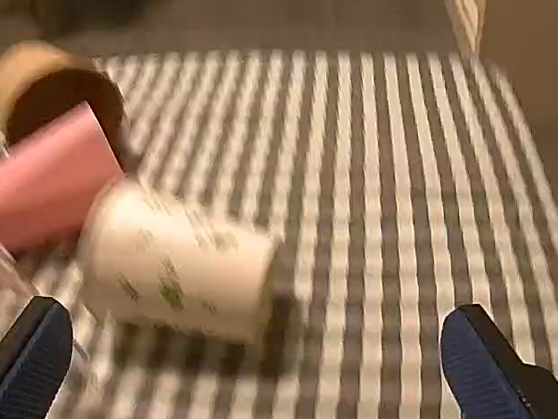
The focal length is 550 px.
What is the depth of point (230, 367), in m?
0.25
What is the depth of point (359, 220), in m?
0.32
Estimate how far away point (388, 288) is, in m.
0.27
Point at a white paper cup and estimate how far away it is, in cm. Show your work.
Location: (157, 261)
Endpoints: (81, 239), (272, 286)
Size in the image = sqrt((272 - 81)^2 + (286 - 239)^2) = 197 px
True size ≈ 8.7 cm
Distance from the camera = focal length * true size / size in the image = 550 * 8.7 / 197 = 24.3 cm
